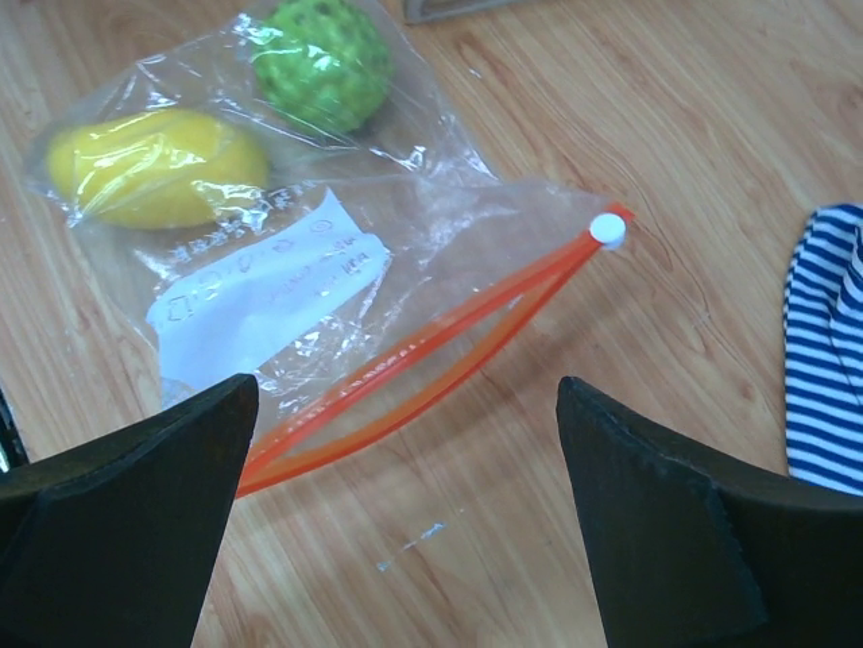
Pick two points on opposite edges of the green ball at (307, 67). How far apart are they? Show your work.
Actual size: about 7.6 cm
Edge pixels: (255, 67), (393, 67)
Apparent size = 393 - 255 = 138 px
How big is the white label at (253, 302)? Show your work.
Actual size: about 10.3 cm
Edge pixels: (159, 359), (368, 234)
Apparent size = sqrt((368 - 159)^2 + (359 - 234)^2) = 244 px
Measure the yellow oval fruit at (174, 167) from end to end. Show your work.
Actual size: about 11.3 cm
Edge pixels: (58, 191), (263, 150)
Apparent size = sqrt((263 - 58)^2 + (191 - 150)^2) = 209 px
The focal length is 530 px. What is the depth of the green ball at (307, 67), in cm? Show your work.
Distance = focal length * actual size / apparent size = 530 * 7.6 / 138 = 29.2 cm
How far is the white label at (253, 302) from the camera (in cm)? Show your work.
Distance = focal length * actual size / apparent size = 530 * 10.3 / 244 = 22.4 cm
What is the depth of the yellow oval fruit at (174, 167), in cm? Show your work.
Distance = focal length * actual size / apparent size = 530 * 11.3 / 209 = 28.7 cm
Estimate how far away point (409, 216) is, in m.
0.325
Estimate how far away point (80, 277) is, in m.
0.323
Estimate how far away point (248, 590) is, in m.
0.277
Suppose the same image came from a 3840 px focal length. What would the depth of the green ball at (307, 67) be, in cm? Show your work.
Distance = focal length * actual size / apparent size = 3840 * 7.6 / 138 = 211.5 cm
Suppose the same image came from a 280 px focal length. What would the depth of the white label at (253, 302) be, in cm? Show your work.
Distance = focal length * actual size / apparent size = 280 * 10.3 / 244 = 11.8 cm
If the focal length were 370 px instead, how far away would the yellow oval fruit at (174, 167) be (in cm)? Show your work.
Distance = focal length * actual size / apparent size = 370 * 11.3 / 209 = 20.0 cm
